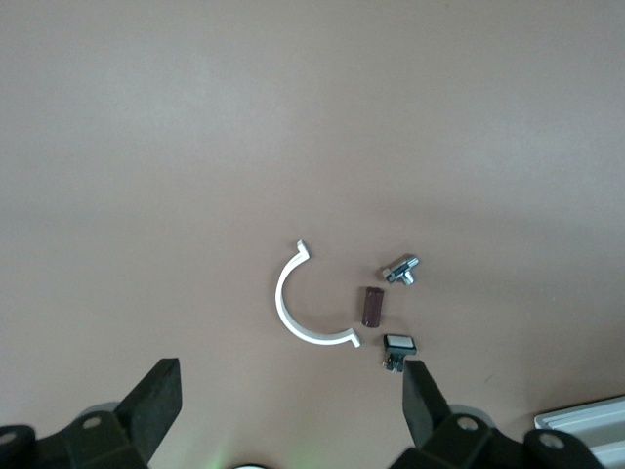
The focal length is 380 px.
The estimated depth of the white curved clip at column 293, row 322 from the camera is 63 centimetres.
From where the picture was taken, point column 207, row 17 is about 54 centimetres away.
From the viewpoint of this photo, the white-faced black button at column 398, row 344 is 62 centimetres away.
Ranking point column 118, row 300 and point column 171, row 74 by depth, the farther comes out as point column 118, row 300.
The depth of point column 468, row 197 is 59 centimetres.
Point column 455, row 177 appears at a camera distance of 59 centimetres.
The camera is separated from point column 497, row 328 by 64 centimetres.
